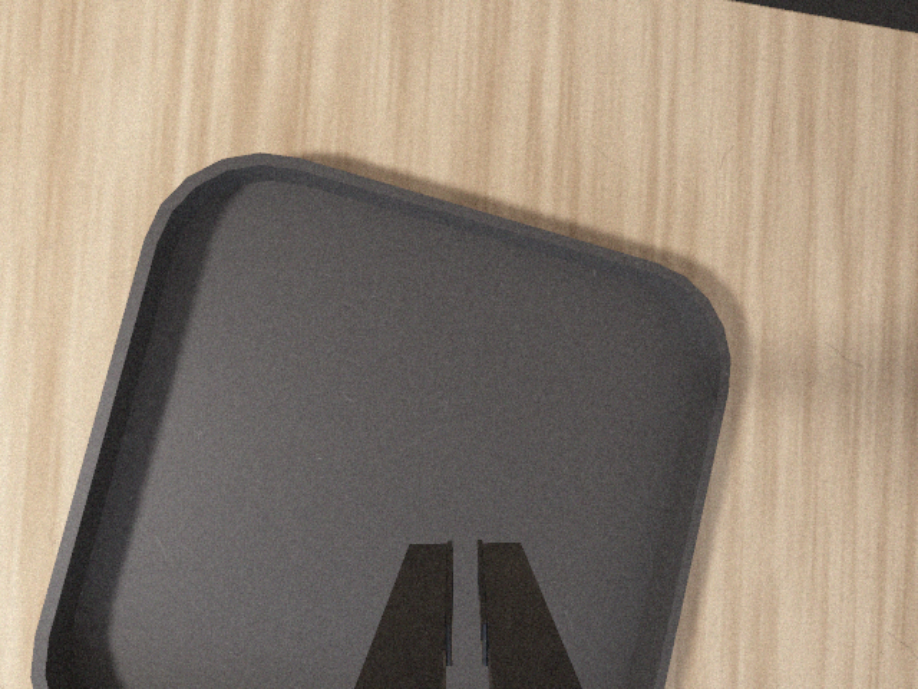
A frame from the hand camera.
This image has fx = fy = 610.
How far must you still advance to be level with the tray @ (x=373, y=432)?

It's 12.4 cm.

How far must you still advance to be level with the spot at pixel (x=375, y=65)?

It's 16.4 cm.

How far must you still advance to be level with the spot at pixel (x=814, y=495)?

It's 15.1 cm.

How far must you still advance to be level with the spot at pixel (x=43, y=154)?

It's 13.4 cm.

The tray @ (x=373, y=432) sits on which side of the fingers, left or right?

Easy: left.

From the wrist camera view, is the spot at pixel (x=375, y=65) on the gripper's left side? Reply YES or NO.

YES

